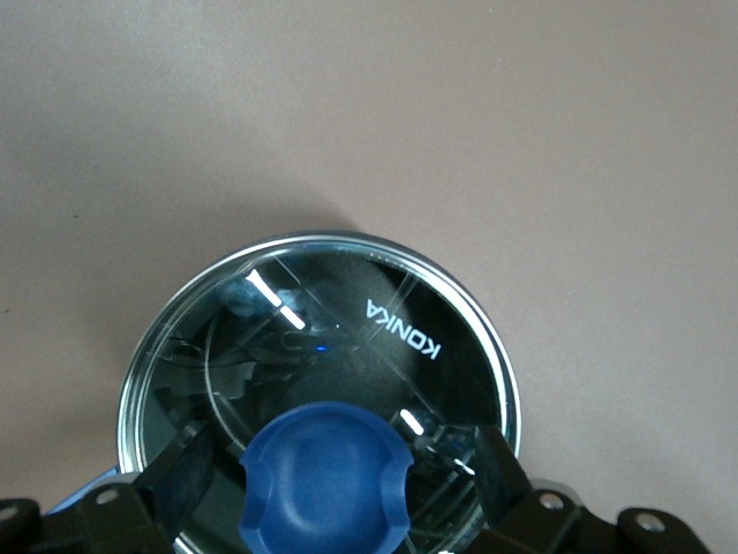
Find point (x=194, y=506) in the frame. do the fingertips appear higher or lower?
higher
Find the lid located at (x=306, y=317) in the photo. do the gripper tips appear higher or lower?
lower
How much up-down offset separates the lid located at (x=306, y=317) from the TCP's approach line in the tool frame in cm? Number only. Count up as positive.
3.9
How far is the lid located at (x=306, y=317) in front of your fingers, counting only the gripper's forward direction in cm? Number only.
6.0
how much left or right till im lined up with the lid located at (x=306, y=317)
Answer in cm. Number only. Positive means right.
-2.2
